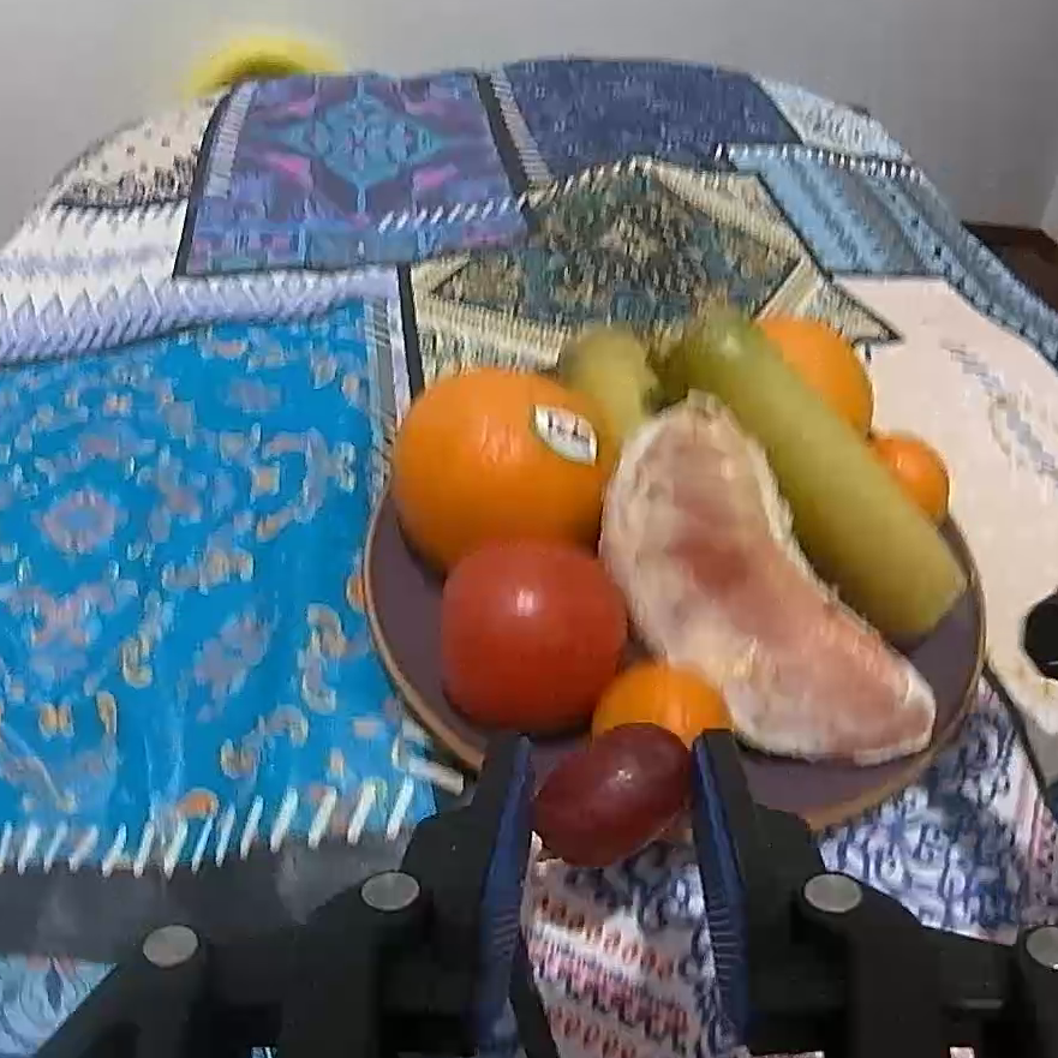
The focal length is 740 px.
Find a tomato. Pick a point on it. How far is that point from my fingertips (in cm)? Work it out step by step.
Where the fingertips would meet: at (615, 758), depth ~ 13.1 cm
Tomato: at (531, 632), depth ~ 16.4 cm
Ahead = object depth - fingertip depth = 16.4 - 13.1 = 3.3 cm
Right of the fingertips ~ -1.9 cm
Down from the fingertips ~ -2.0 cm
Total distance = sqrt(ahead**2 + right**2 + down**2) = sqrt(3.3**2 + (-1.9)**2 + (-2.0)**2) = 4.3 cm
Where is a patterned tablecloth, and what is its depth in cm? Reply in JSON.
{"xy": [111, 560], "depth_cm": 20.4}
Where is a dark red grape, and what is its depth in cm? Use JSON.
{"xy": [611, 794], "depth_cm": 11.2}
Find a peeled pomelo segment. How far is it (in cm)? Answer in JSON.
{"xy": [759, 608], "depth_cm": 18.0}
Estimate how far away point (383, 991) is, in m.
0.07
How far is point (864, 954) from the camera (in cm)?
6.7
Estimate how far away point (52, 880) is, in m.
0.14
